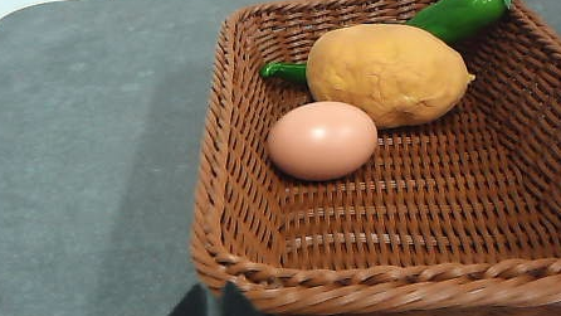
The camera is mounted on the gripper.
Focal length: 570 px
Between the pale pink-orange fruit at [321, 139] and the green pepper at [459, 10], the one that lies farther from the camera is the green pepper.
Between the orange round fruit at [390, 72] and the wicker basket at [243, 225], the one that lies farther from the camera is the orange round fruit.
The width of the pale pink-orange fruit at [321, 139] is 4.3 cm.
